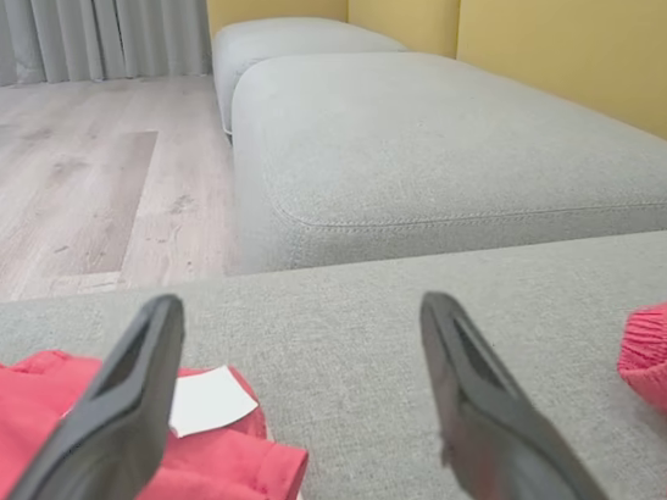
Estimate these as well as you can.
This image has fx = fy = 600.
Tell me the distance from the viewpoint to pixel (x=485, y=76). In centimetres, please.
Maybe 121.7 centimetres.
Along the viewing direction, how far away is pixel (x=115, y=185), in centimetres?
Pixel (x=115, y=185) sits about 167.5 centimetres away.
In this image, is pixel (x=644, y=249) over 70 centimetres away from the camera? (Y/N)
N
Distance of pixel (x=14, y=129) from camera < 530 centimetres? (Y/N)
Y
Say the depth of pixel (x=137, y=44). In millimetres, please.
That's 3333 millimetres.
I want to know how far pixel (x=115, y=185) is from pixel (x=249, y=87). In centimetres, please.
Approximately 62.5 centimetres.
